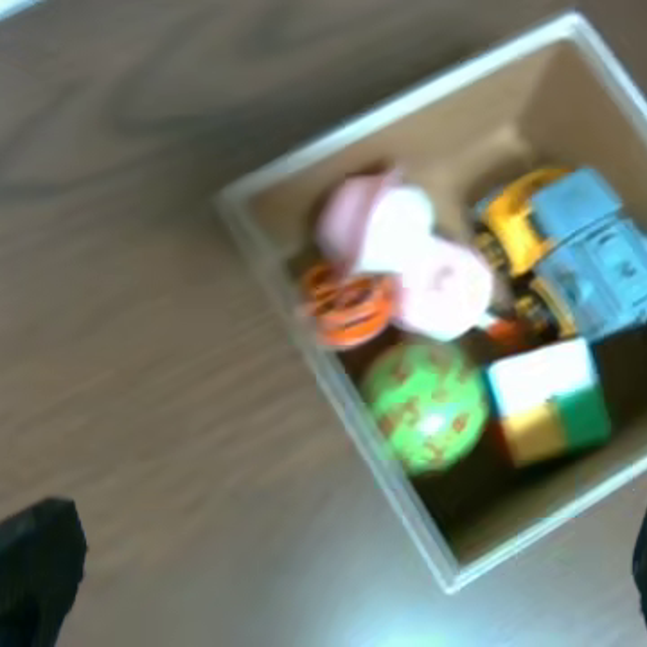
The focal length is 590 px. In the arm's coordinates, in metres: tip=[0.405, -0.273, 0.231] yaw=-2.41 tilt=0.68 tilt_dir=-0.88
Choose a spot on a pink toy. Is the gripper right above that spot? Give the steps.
Pink toy: at (374, 225)
Going straight down, the gripper lands at: (330, 480)
Offset right in the picture ≈ 0.019 m
Offset up in the picture ≈ 0.120 m
Picture right, in the arm's axes = (cos(yaw), sin(yaw)) = (cos(-2.41), sin(-2.41)) = (-0.744, -0.668)
Picture up, in the arm's axes = (-sin(yaw), cos(yaw)) = (0.668, -0.744)
Move = offset right · picture right + offset up · picture up = 0.019 · (-0.744, -0.668) + 0.120 · (0.668, -0.744) = (0.066, -0.102) m
Target = tip + move = (0.405, -0.273) + (0.066, -0.102) = (0.471, -0.375) m
Distance to move = √(0.066² + (-0.102)²) = 0.121 m
Lined up (within 0.02 m)? 0.121 ≥ 0.02, so no
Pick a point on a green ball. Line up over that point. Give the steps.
Green ball: at (423, 387)
Going straight down, the gripper lands at: (330, 480)
Offset right in the picture ≈ 0.042 m
Offset up in the picture ≈ 0.044 m
Picture right, in the arm's axes = (cos(yaw), sin(yaw)) = (cos(-2.41), sin(-2.41)) = (-0.744, -0.668)
Picture up, in the arm's axes = (-sin(yaw), cos(yaw)) = (0.668, -0.744)
Move = offset right · picture right + offset up · picture up = 0.042 · (-0.744, -0.668) + 0.044 · (0.668, -0.744) = (-0.002, -0.061) m
Target = tip + move = (0.405, -0.273) + (-0.002, -0.061) = (0.403, -0.334) m
Distance to move = √((-0.002)² + (-0.061)²) = 0.061 m
Lined up before the move (within 0.02 m)? 0.061 ≥ 0.02, so no
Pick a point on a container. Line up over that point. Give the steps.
Container: at (534, 105)
Going straight down, the gripper lands at: (330, 480)
Offset right in the picture ≈ 0.112 m
Offset up in the picture ≈ 0.207 m
Picture right, in the arm's axes = (cos(yaw), sin(yaw)) = (cos(-2.41), sin(-2.41)) = (-0.744, -0.668)
Picture up, in the arm's axes = (-sin(yaw), cos(yaw)) = (0.668, -0.744)
Move = offset right · picture right + offset up · picture up = 0.112 · (-0.744, -0.668) + 0.207 · (0.668, -0.744) = (0.055, -0.229) m
Target = tip + move = (0.405, -0.273) + (0.055, -0.229) = (0.460, -0.502) m
Distance to move = √(0.055² + (-0.229)²) = 0.236 m
Lined up before the move (within 0.02 m)? 0.236 ≥ 0.02, so no
